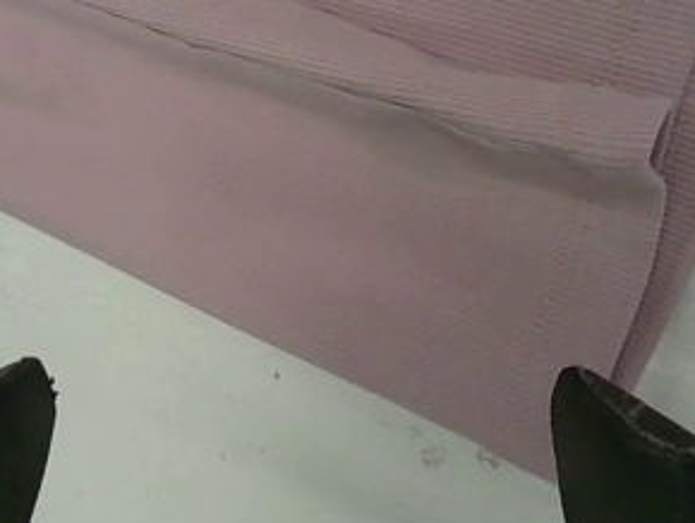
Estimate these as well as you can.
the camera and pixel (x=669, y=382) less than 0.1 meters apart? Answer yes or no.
No

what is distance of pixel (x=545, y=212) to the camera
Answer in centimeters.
About 21.4 centimeters

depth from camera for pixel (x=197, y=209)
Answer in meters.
About 0.256 meters

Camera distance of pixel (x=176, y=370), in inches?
About 10.8 inches

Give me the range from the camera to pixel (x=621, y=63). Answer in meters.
About 0.200 meters

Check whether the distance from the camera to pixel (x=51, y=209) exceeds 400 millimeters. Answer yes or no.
No

